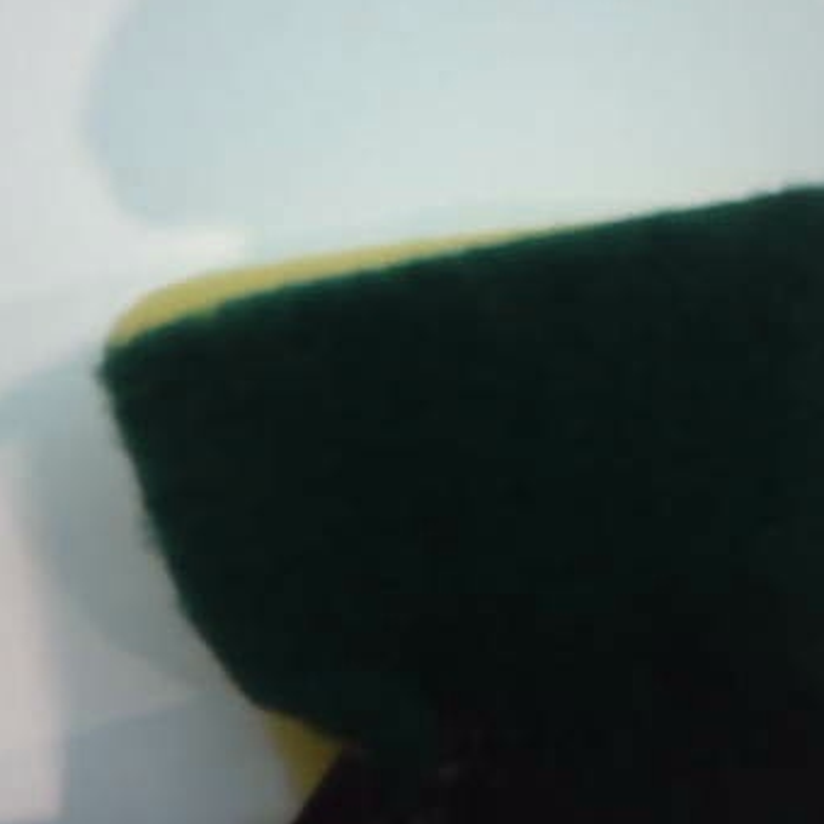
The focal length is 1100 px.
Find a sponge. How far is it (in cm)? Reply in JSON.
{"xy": [597, 510], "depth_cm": 8.7}
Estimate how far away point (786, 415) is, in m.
0.09
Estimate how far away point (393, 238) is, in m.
0.11
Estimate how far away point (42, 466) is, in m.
0.11
